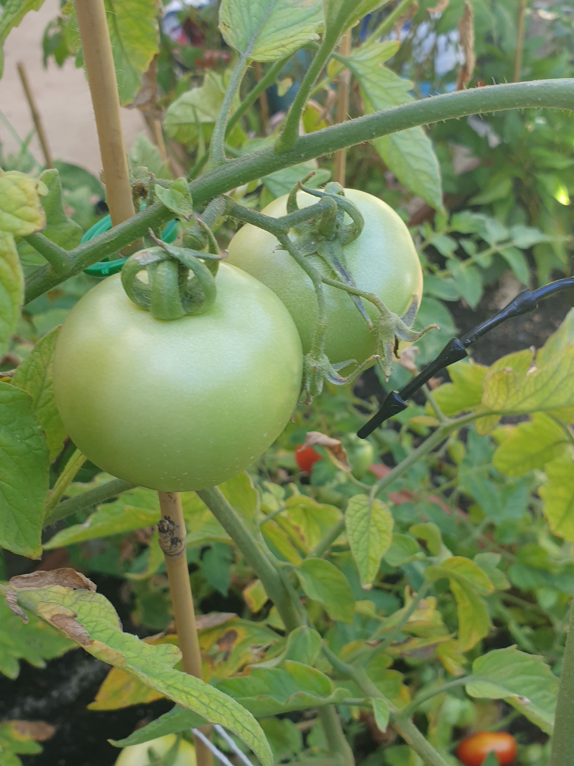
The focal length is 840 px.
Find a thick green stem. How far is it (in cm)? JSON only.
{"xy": [252, 554], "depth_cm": 33.5}
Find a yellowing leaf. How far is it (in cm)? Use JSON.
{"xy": [43, 390], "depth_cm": 27.0}
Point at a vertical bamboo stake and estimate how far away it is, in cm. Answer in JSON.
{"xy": [342, 107], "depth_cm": 43.1}
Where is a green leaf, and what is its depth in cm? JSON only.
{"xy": [402, 142], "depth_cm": 30.7}
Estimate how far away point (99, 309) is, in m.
0.231
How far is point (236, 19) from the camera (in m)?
0.259
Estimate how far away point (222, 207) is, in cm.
24.5
